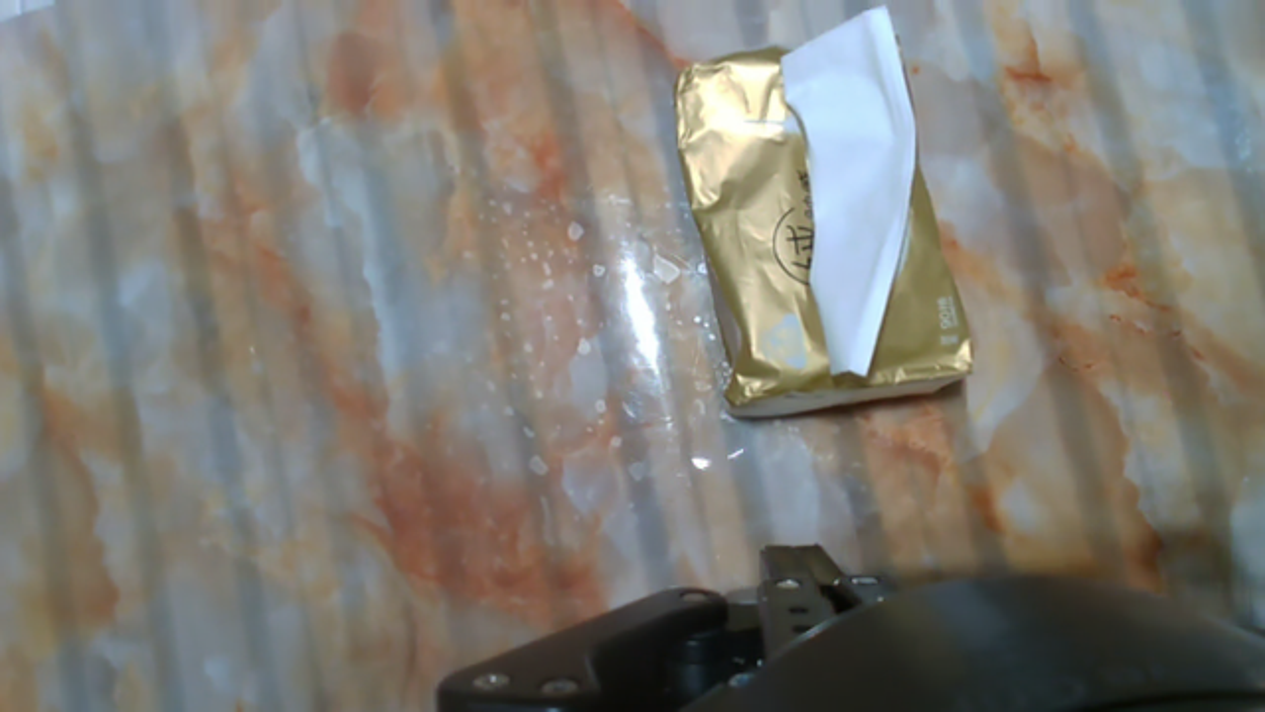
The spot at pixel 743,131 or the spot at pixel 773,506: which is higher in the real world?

It's the spot at pixel 743,131.

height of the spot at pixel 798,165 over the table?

It's 0.055 m up.

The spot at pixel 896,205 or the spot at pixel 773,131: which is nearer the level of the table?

It's the spot at pixel 773,131.

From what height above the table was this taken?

It's 0.387 m up.

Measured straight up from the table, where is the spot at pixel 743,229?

Its height is 0.057 m.

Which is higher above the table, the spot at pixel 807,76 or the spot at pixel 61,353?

It's the spot at pixel 807,76.

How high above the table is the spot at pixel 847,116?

It's 0.066 m up.

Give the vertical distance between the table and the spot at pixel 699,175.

It's 0.051 m up.

